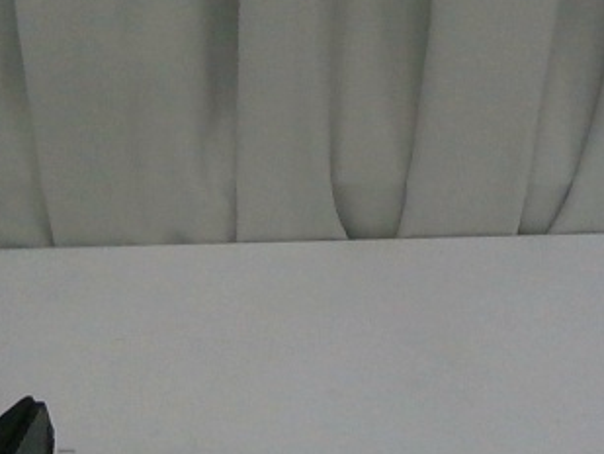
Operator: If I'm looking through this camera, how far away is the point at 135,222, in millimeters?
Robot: 588 millimeters
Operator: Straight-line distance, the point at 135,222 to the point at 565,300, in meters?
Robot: 0.320 meters
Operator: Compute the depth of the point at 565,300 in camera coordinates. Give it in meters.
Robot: 0.560 meters
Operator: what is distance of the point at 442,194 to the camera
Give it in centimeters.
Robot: 58.7 centimeters
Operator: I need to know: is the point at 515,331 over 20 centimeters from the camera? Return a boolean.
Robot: true
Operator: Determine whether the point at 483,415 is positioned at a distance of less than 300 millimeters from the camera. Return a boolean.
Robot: false
